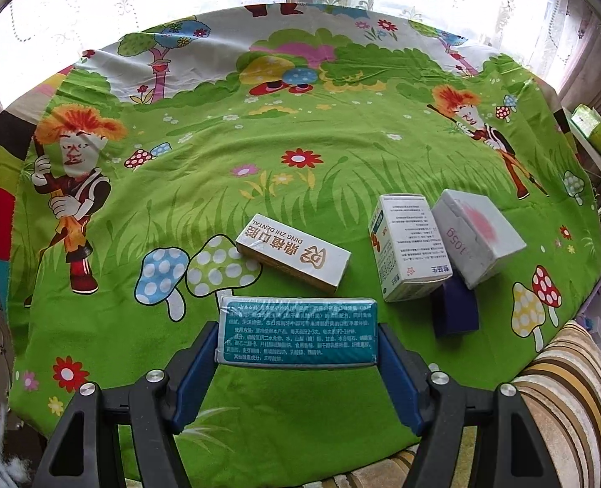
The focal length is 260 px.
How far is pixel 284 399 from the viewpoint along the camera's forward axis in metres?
0.141

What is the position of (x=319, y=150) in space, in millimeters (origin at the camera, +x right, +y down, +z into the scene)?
(20, -99, 261)

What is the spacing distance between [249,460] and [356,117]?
0.368 metres

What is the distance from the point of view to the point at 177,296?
0.169m

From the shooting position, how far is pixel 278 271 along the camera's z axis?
0.187 m

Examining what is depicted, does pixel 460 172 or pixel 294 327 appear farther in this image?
pixel 460 172

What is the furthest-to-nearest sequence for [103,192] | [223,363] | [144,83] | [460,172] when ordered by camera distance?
[144,83]
[460,172]
[103,192]
[223,363]

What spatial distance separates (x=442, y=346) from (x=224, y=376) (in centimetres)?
15.6

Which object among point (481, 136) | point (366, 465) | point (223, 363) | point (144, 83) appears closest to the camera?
point (223, 363)

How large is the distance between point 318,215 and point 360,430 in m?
0.168

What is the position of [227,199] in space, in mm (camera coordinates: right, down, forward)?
(-65, -41, 221)

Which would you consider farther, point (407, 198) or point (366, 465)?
point (407, 198)

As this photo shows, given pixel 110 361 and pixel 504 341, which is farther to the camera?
pixel 504 341

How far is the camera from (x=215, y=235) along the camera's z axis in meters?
0.198

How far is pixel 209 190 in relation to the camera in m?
0.227

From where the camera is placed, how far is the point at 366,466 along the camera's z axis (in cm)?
11.5

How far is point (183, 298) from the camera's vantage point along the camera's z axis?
169mm

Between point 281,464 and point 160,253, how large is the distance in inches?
7.11

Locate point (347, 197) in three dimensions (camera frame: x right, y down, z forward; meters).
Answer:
(0.042, -0.042, 0.226)

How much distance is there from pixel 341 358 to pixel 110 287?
0.605 feet

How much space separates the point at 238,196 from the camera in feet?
0.734

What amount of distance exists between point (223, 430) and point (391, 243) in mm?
163

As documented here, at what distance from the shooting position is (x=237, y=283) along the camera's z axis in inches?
7.07
